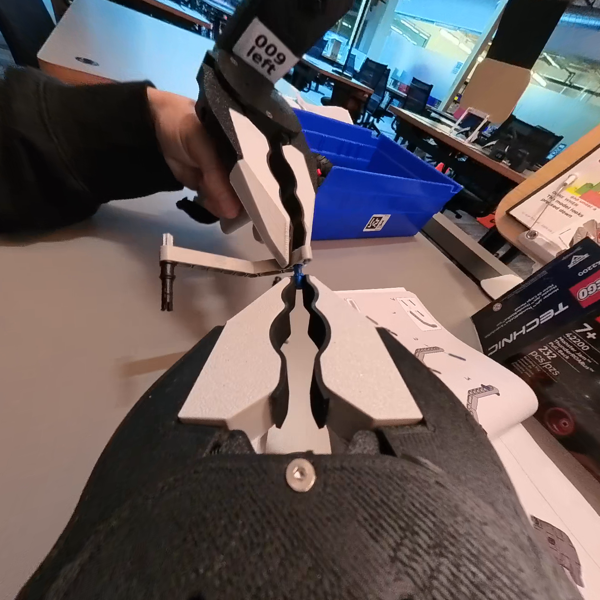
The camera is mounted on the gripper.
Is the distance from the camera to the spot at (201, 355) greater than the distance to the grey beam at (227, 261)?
no
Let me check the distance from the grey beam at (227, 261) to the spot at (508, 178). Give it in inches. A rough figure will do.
They're about 75 in apart.
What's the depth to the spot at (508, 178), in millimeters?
Close to 1442 mm.
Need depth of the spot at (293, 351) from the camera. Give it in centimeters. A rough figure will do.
22 cm from the camera.
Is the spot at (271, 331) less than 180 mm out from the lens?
yes
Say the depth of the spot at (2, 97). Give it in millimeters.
Estimated at 169 mm.
